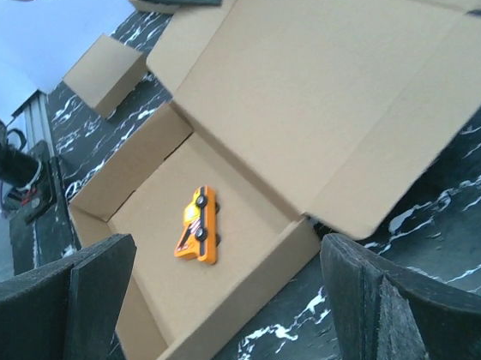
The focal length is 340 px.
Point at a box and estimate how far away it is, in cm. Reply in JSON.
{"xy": [108, 71], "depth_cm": 61.4}
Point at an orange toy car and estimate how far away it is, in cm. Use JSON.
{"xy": [200, 240], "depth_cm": 34.9}
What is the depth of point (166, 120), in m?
0.434
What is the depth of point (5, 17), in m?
0.692
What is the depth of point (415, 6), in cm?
24.3
